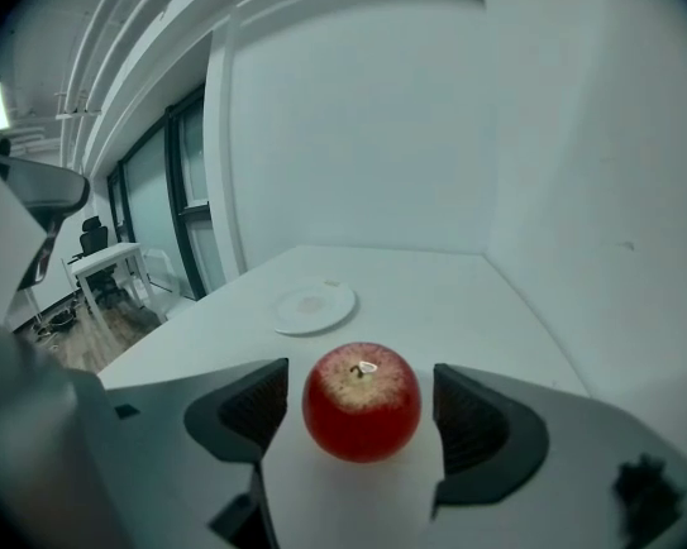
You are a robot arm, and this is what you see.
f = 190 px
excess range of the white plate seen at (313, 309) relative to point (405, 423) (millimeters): 235
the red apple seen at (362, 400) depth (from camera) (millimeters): 64
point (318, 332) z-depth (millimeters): 257
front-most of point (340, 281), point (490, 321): point (490, 321)
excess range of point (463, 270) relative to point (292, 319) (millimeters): 118
